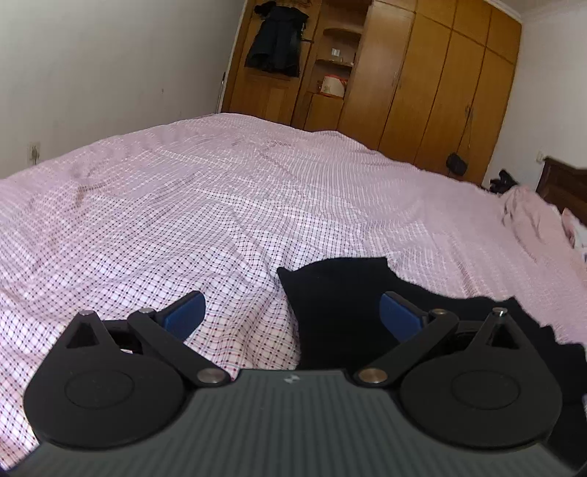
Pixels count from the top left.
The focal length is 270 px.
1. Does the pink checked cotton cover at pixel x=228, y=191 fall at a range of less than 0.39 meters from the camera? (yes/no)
no
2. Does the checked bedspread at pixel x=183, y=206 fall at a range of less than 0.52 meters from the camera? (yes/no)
yes
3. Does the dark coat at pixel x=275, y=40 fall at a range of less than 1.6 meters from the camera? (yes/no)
no
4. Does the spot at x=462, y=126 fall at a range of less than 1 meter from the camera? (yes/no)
no
